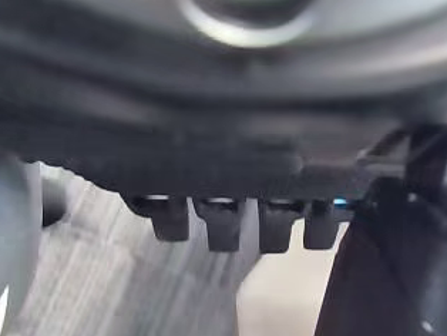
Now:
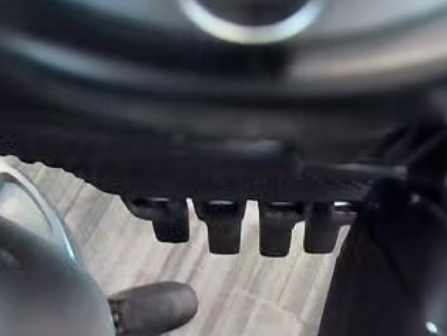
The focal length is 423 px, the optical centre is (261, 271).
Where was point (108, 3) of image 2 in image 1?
moved
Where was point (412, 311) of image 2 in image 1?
on the gripper
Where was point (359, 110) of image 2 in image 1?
on the gripper
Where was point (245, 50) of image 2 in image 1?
moved
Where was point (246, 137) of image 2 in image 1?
on the gripper
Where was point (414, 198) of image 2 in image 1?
on the gripper
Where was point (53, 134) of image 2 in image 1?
on the gripper
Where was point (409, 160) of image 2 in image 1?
on the gripper
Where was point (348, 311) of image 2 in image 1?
on the gripper
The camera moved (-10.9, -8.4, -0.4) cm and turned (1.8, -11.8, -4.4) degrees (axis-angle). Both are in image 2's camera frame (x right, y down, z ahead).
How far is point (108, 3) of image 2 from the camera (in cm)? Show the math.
Match in image 1: it moved, so can't triangulate
Estimated depth ≈ 4.4 cm
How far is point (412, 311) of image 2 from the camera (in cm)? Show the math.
Match in image 1: it moves with the camera, so can't triangulate
Estimated depth ≈ 4.7 cm
